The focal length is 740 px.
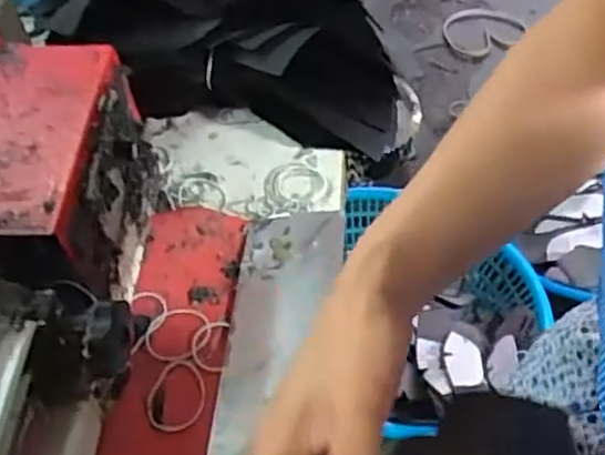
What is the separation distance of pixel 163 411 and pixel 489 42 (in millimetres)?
1514

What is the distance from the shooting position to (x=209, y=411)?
0.579m

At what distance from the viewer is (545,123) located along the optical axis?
35.5 cm

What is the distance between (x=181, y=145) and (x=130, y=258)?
0.182 meters

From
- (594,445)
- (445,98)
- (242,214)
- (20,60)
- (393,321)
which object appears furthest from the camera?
(445,98)

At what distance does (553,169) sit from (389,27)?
5.275 ft

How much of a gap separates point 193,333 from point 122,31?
0.279 m

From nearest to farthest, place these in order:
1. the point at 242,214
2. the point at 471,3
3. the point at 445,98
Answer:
the point at 242,214
the point at 445,98
the point at 471,3

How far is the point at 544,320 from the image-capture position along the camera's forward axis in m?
1.217

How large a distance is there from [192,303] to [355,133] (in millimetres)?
231

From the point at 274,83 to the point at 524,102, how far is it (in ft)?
1.243

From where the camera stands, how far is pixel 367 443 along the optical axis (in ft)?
0.960

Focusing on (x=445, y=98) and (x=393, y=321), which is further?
(x=445, y=98)

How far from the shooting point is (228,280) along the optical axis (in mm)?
637

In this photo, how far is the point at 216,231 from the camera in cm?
65.6

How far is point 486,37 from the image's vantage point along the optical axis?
6.040 ft

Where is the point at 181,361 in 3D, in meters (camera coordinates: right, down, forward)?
(-0.095, 0.105, 0.596)

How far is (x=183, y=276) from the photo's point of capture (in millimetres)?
634

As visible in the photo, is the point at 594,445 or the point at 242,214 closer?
the point at 594,445

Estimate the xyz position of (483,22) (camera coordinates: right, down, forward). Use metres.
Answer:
(0.472, -0.534, 1.879)

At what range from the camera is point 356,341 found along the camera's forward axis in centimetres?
32.9

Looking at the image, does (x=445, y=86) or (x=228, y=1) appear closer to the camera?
(x=228, y=1)

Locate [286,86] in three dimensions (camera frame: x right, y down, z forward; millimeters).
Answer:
(-15, -133, 694)
